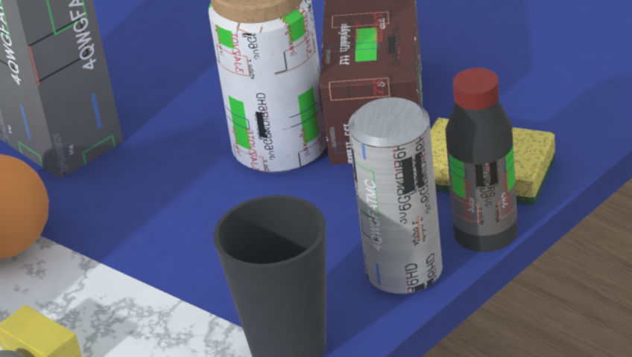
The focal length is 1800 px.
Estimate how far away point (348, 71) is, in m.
1.328
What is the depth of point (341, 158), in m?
1.354
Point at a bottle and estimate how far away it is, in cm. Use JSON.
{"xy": [481, 164], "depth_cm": 121.2}
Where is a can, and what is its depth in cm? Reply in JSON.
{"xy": [396, 195], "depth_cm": 117.4}
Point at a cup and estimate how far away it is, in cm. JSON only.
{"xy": [280, 288], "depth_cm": 112.7}
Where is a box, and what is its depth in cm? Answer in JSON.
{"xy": [366, 62], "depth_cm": 133.4}
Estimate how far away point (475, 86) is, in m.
1.192
